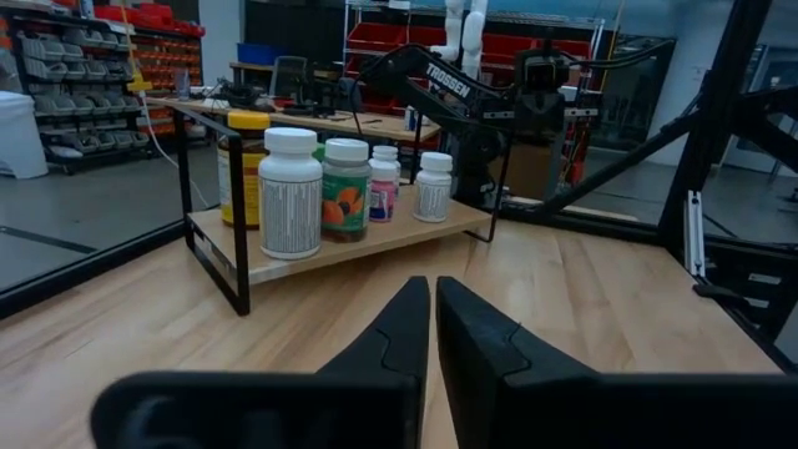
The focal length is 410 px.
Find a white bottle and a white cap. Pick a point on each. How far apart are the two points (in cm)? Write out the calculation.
White bottle: at (289, 168), depth ≈ 39.0 cm
White cap: at (292, 141), depth ≈ 38.5 cm
Difference across the image ≈ 2.6 cm
Depth difference = 39.0 - 38.5 = 0.5 cm
Straight-line distance = sqrt(difference across the image^2 + depth difference^2) = sqrt(2.6^2 + 0.5^2) = 2.6 cm
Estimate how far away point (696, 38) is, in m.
4.404
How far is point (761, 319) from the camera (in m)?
0.710
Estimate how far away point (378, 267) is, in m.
0.532
